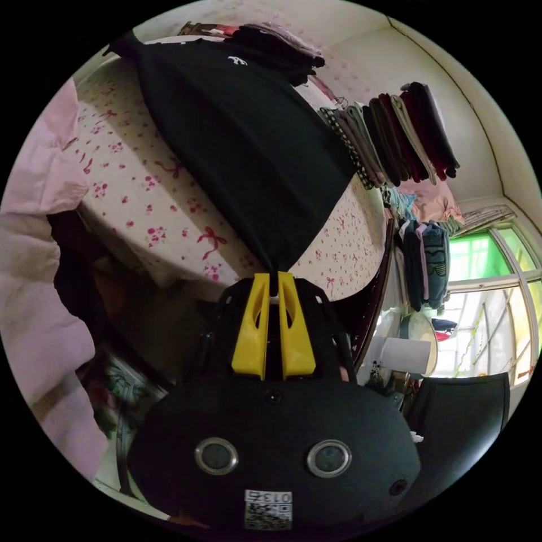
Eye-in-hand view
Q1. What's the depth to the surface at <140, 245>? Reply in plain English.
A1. The surface at <140, 245> sits 13.0 cm from the camera.

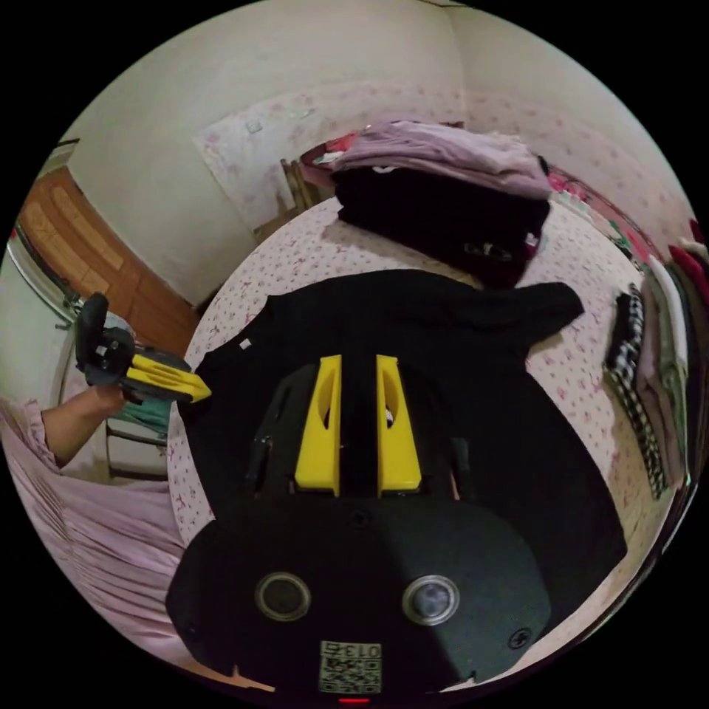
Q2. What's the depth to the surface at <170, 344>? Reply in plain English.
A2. The surface at <170, 344> sits 119.2 cm from the camera.

